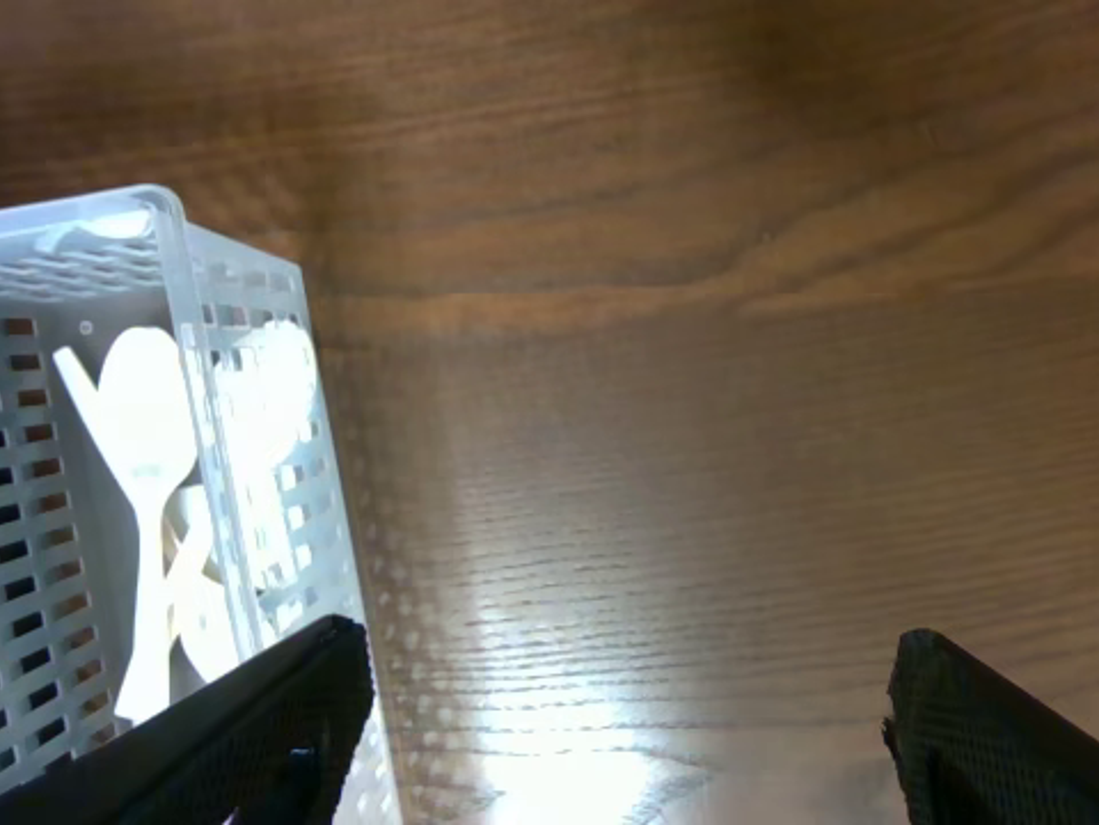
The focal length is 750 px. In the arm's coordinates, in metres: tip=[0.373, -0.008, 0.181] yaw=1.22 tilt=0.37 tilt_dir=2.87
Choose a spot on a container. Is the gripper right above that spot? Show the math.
Container: at (28, 278)
Spot straight below the gripper: (643, 473)
Offset right in the image ≈ -0.202 m
Offset up in the image ≈ 0.070 m
Image right, in the arm's axes = (cos(yaw), sin(yaw)) = (cos(1.22), sin(1.22)) = (0.344, 0.939)
Image up, in the arm's axes = (-sin(yaw), cos(yaw)) = (-0.939, 0.344)
Move = offset right * image right + offset up * image up = -0.202 * (0.344, 0.939) + 0.070 * (-0.939, 0.344) = (-0.135, -0.166) m
New position = tip + move = (0.373, -0.008) + (-0.135, -0.166) = (0.238, -0.174) m
Length of the move = sqrt((-0.135)^2 + (-0.166)^2) = 0.214 m
Lined up (within 0.02 m)? 0.214 >= 0.02, so no
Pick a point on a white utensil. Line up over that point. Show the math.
White utensil: at (136, 404)
Spot straight below the gripper: (643, 473)
Offset right in the image ≈ -0.186 m
Offset up in the image ≈ 0.027 m
Image right, in the arm's axes = (cos(yaw), sin(yaw)) = (cos(1.22), sin(1.22)) = (0.344, 0.939)
Image up, in the arm's axes = (-sin(yaw), cos(yaw)) = (-0.939, 0.344)
Move = offset right * image right + offset up * image up = -0.186 * (0.344, 0.939) + 0.027 * (-0.939, 0.344) = (-0.089, -0.165) m
New position = tip + move = (0.373, -0.008) + (-0.089, -0.165) = (0.284, -0.173) m
Length of the move = sqrt((-0.089)^2 + (-0.165)^2) = 0.187 m
Lined up before the move (within 0.02 m)? 0.187 >= 0.02, so no
